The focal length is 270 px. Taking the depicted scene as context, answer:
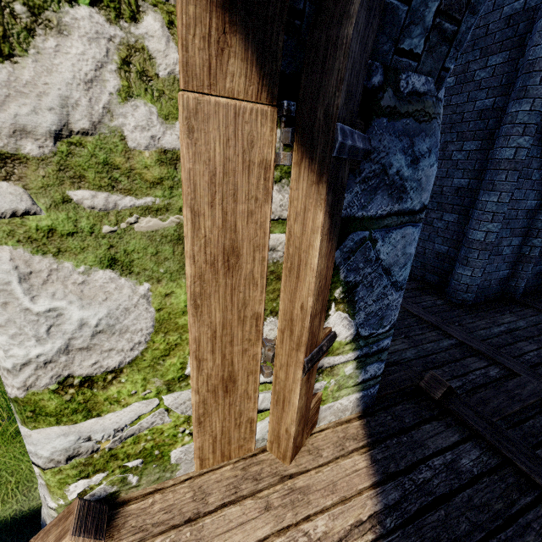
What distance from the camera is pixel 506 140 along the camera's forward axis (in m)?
4.82

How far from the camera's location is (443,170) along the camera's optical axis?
20.5 feet

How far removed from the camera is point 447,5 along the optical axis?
1.27m

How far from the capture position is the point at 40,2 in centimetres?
82

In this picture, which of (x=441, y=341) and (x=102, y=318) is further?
(x=441, y=341)

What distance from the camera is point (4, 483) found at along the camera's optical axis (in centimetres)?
264

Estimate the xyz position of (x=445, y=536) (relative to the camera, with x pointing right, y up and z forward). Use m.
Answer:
(1.00, -1.52, 1.55)

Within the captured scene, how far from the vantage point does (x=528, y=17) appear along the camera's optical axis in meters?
4.70

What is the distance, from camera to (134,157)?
1051mm

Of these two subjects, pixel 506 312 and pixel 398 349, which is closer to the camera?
pixel 398 349

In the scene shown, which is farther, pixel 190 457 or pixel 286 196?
pixel 190 457

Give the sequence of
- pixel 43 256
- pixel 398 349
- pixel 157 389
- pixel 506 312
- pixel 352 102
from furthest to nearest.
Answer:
pixel 506 312 → pixel 398 349 → pixel 157 389 → pixel 352 102 → pixel 43 256

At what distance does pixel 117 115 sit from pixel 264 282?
95cm

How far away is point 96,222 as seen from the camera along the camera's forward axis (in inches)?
42.4

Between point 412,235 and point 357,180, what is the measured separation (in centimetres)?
63

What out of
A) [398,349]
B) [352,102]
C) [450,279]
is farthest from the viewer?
[450,279]

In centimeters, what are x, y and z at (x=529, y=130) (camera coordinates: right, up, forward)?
(443, 240, 464)

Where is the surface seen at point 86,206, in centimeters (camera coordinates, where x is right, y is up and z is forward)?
(-71, 25, 105)

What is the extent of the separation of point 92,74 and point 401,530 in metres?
2.64

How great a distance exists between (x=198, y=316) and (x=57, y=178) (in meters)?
0.81

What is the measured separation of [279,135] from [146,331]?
112cm

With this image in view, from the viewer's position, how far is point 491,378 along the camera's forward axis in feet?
12.0

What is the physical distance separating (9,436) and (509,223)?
27.2ft
